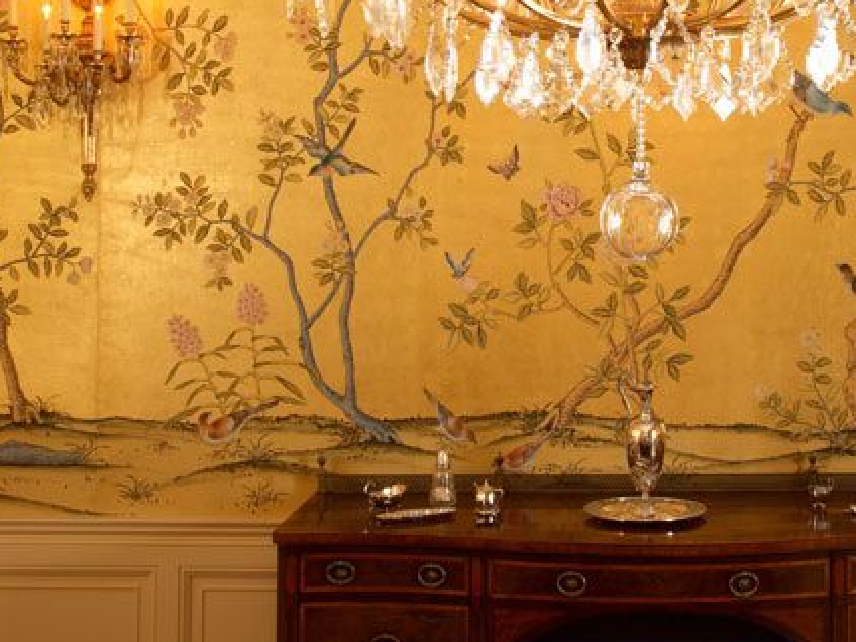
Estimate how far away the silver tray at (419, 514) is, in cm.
387.9
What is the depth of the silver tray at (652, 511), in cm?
386.5
